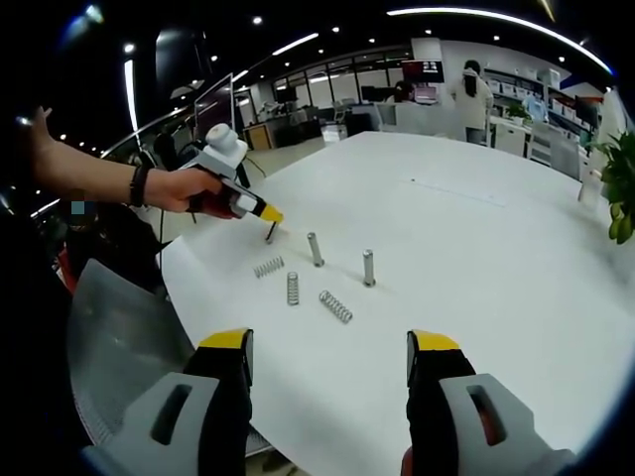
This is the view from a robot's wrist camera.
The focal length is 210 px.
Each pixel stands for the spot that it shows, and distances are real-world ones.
(1) Length of the straight line joining the spot at pixel (414, 315) and the spot at pixel (354, 180)?
Solution: Around 16 in, point to point.
(2) What's the camera's distance to the spot at pixel (354, 180)?
Solution: Maybe 22 in.
(3) If you stretched a string from the spot at pixel (339, 400) straight to the spot at pixel (213, 295), how long would it be?
Solution: roughly 10 in
(4) Say which is more distant from the camera: the spot at pixel (271, 222) or the spot at pixel (414, 315).
Solution: The spot at pixel (271, 222), I'd say.
